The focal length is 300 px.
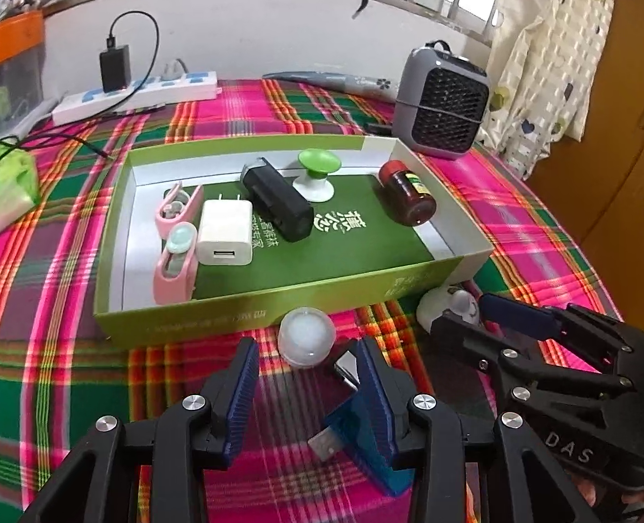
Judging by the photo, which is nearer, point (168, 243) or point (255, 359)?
point (255, 359)

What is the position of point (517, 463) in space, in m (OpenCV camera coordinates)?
(0.047, 0.047, 0.048)

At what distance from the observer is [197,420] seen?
68 millimetres

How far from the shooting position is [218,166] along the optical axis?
224mm

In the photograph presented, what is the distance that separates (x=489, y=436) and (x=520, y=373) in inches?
1.79

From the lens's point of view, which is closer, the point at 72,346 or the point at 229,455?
the point at 229,455

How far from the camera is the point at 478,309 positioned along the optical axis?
164mm

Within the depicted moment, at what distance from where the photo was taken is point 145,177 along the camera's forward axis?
0.204 meters

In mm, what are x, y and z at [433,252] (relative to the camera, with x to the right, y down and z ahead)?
(86, -7, 220)

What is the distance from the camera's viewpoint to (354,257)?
0.200 metres

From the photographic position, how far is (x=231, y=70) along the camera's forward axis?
516mm

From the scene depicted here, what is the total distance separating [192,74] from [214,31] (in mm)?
191

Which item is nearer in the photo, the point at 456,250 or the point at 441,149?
the point at 456,250

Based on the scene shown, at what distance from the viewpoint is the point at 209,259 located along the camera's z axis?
0.168 meters

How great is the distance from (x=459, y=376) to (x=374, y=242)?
109mm

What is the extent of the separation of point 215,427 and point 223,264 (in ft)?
0.387

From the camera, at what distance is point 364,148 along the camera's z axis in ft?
0.860
